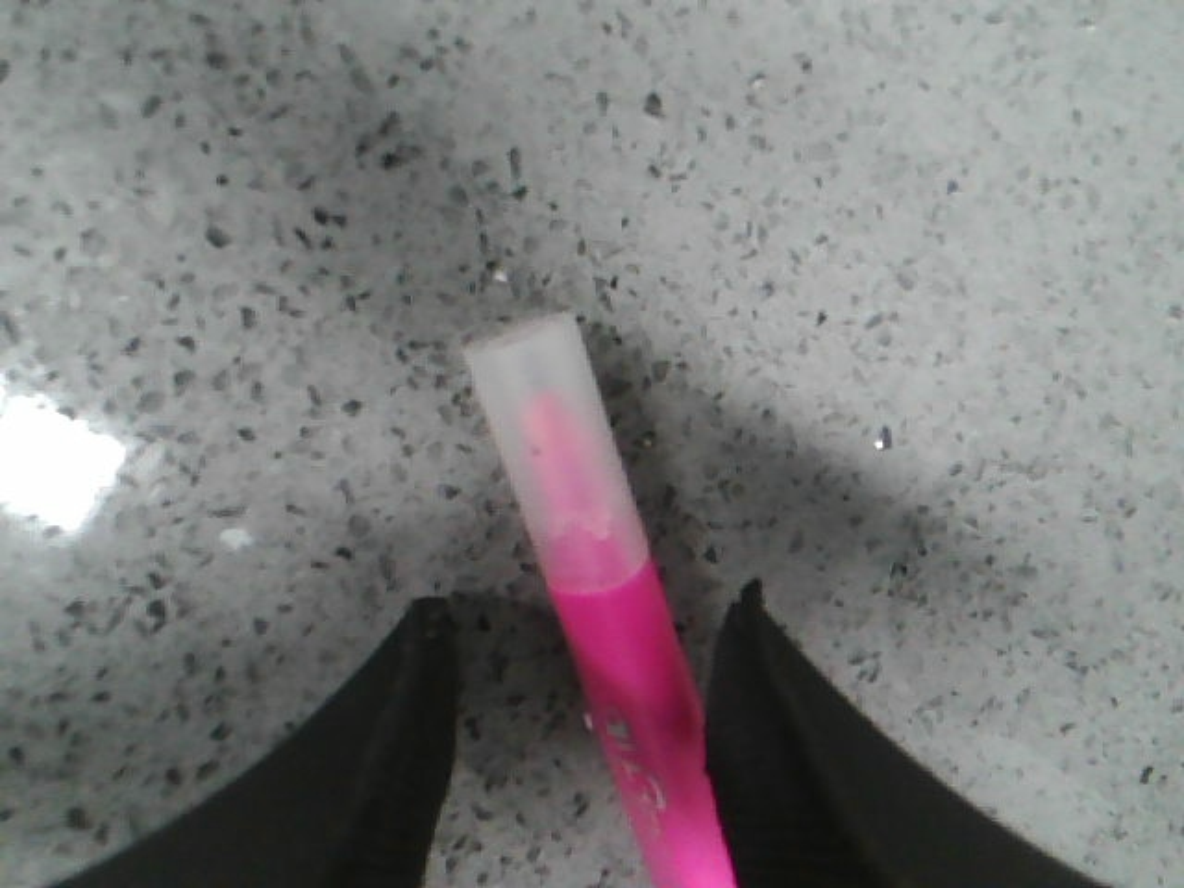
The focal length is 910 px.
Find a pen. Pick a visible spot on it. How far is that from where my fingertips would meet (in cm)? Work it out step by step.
Where the fingertips would meet: at (590, 666), depth ≈ 11.6 cm
Pen: at (602, 639), depth ≈ 12.3 cm
Forward = object depth - fingertip depth = 12.3 - 11.6 = 0.7 cm
Right of the fingertips ≈ 0.2 cm
Down from the fingertips ≈ -0.2 cm
Distance = √(forward² + right² + down²) = √(0.7² + 0.2² + (-0.2)²) = 0.8 cm
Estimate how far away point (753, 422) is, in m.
0.140
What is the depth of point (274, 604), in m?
0.121
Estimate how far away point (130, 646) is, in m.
0.115
